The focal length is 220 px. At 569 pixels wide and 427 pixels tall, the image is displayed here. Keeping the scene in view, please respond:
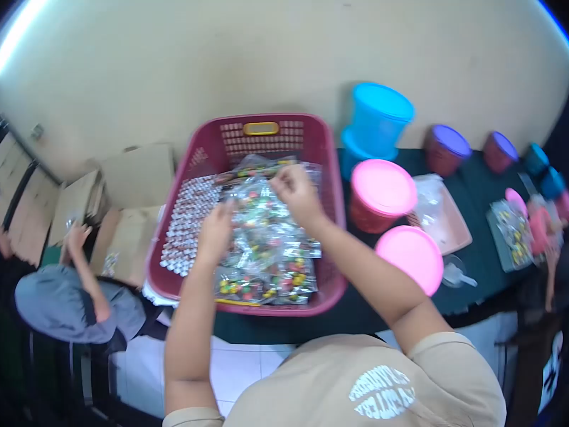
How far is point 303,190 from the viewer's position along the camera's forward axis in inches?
14.39

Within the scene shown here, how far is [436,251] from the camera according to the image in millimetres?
501

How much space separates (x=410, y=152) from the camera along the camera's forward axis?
86.9 cm

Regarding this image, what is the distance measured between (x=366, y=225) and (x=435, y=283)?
0.329 metres

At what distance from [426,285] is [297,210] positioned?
42.0 centimetres

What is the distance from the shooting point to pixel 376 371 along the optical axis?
0.198m

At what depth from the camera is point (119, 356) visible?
1.088m

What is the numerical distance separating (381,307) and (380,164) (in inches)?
18.21

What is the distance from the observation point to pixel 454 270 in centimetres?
61.4

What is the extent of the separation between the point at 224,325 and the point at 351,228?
559mm

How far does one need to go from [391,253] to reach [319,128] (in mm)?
395

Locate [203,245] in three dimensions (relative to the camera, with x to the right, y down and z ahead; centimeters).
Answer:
(-13.9, 5.5, 35.6)

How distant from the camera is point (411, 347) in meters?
0.234

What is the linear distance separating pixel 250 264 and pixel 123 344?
0.612 m

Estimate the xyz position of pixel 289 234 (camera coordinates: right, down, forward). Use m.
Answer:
(0.013, 0.060, 0.616)

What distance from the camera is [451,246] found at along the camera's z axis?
27.21 inches

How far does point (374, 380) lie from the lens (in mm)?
186

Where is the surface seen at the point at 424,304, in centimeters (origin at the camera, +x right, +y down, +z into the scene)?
(22.4, 14.5, 27.3)
